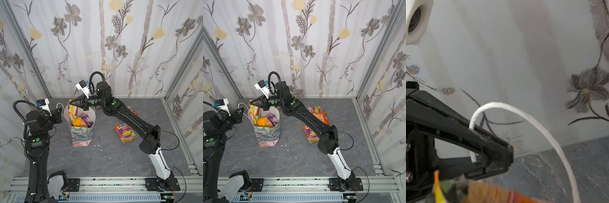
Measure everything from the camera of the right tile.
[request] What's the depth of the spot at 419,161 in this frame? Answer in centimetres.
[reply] Approx. 19.0 centimetres.
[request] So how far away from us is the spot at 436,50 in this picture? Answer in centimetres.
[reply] Approx. 48.8 centimetres.
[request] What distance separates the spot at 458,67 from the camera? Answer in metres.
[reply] Approx. 0.516 metres.
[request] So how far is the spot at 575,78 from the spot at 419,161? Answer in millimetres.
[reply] Approx. 428 millimetres.
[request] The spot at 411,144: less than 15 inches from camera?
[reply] Yes.
